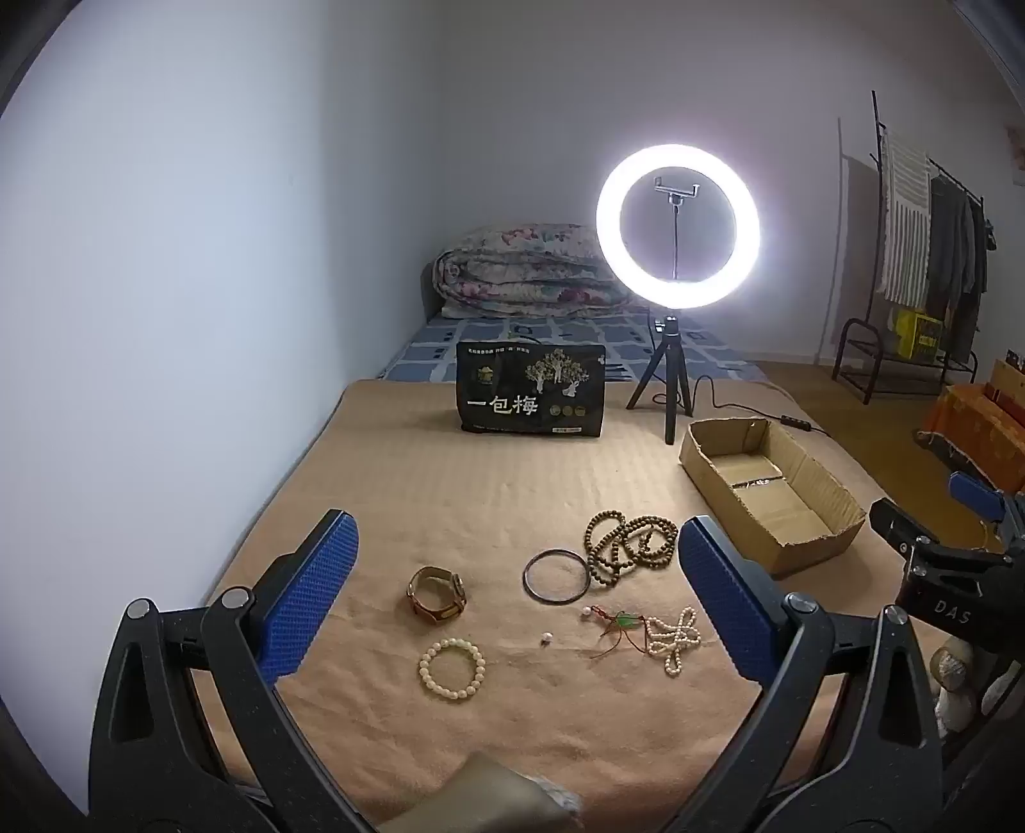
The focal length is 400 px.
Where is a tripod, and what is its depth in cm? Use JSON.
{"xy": [671, 345], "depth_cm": 60.3}
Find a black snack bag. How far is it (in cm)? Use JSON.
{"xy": [510, 386], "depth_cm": 61.7}
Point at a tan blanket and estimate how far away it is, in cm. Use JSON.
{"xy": [557, 695], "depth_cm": 25.9}
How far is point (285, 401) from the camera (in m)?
0.535
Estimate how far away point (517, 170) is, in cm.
150.1
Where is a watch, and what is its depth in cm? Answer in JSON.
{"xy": [450, 580], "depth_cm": 36.5}
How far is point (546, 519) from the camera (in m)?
0.458
